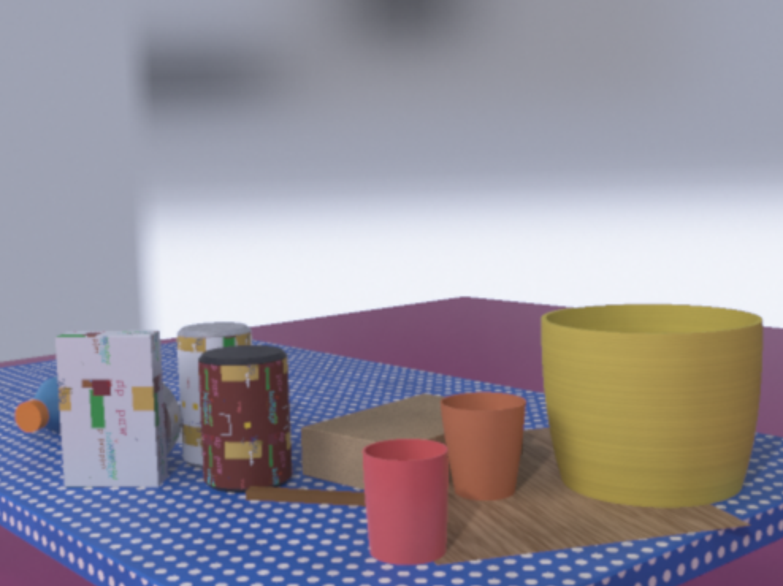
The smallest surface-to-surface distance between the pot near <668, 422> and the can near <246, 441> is 8.1 inches.
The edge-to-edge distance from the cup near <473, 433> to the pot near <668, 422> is 0.8 inches.
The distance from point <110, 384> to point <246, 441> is 4.9 inches.
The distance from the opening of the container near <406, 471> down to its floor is 2.7 inches.
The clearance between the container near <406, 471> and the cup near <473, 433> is 3.2 inches.
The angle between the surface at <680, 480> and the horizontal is 78 degrees.
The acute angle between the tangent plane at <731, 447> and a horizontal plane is 82 degrees.
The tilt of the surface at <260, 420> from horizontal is 90 degrees.
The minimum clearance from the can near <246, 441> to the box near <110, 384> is 1.4 inches.
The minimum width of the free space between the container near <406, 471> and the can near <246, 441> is 5.8 inches.
